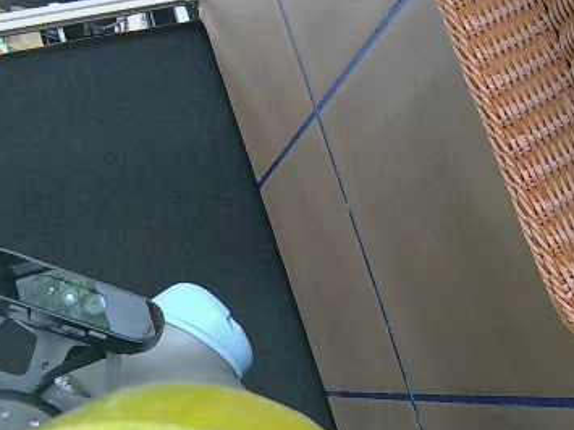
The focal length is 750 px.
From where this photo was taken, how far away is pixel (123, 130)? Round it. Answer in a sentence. The estimated depth of pixel (123, 130) from the camera is 138 centimetres.
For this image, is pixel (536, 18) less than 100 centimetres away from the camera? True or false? True.
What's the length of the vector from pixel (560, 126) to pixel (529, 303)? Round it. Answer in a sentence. The distance of pixel (560, 126) from pixel (529, 303) is about 19 centimetres.
